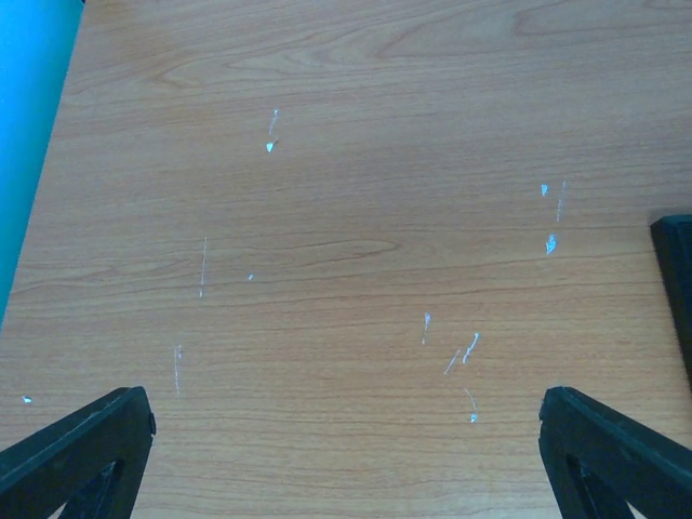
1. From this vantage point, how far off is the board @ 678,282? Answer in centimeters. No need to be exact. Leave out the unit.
24
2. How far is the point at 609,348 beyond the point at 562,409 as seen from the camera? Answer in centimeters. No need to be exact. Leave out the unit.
16
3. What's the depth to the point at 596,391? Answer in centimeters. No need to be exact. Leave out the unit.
24
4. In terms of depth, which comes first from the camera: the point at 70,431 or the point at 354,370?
point at 70,431
